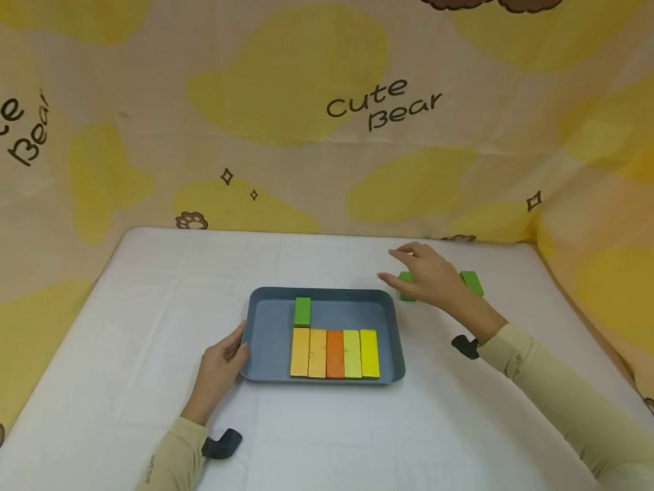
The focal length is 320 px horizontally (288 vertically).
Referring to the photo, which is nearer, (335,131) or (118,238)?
(335,131)

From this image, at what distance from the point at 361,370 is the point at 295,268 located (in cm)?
25.8

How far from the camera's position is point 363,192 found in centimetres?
67.5

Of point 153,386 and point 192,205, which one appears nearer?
point 153,386

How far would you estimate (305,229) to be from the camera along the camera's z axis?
754mm

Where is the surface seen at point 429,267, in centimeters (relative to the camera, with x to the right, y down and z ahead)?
(15.4, 3.6, 49.5)

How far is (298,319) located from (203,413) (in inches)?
8.65

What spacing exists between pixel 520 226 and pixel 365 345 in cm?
45.3

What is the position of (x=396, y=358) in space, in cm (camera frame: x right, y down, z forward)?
(11.8, 21.5, 56.3)

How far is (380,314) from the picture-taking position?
620 mm

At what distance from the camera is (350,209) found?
0.707m

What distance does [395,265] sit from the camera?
0.694m

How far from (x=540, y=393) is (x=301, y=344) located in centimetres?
34.2

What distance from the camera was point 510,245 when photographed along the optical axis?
78.6 centimetres

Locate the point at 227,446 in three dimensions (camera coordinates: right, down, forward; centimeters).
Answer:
(-14.0, 31.5, 44.6)

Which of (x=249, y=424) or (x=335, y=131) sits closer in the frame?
(x=249, y=424)

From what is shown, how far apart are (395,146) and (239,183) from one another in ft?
1.033

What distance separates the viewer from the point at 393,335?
1.936ft

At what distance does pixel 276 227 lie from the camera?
750 millimetres

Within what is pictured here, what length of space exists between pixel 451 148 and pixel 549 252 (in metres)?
0.369

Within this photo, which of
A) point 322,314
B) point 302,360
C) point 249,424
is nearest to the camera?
point 249,424

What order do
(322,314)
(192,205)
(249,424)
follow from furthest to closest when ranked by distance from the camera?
(192,205) → (322,314) → (249,424)

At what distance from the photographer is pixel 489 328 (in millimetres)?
449
